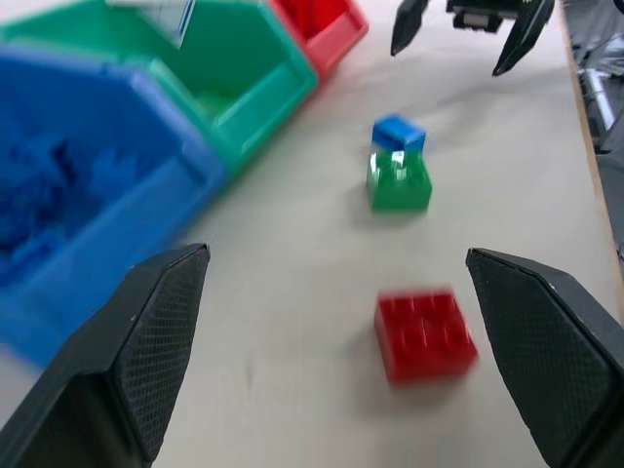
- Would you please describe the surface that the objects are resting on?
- They are resting on a pale, light-coloured tabletop.
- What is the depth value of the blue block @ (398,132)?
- 25.2 centimetres
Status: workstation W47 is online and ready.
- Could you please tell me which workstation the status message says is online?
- The workstation that is online is W47.
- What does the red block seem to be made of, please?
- It seems to be made of shiny plastic.
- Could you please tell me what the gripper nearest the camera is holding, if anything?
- Nothing
